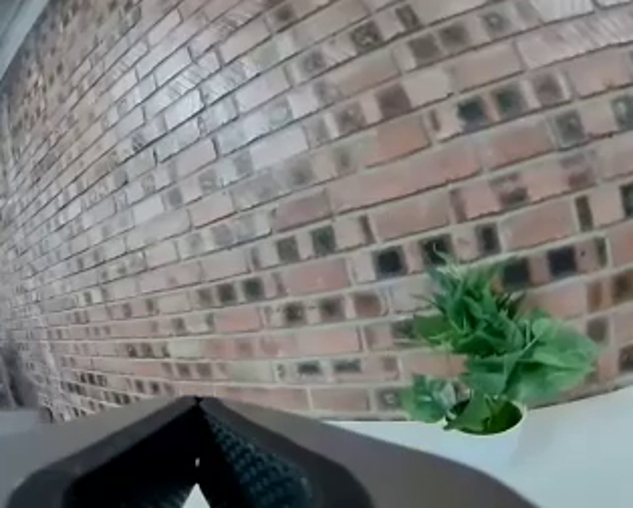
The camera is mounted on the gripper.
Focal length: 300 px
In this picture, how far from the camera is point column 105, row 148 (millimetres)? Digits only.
671

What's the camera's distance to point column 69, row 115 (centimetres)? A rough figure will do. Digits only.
71

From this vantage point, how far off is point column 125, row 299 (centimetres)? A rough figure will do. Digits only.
71

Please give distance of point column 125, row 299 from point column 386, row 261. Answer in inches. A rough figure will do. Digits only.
26

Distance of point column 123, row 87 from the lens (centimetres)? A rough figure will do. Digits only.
62

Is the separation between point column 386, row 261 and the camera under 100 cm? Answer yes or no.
Yes

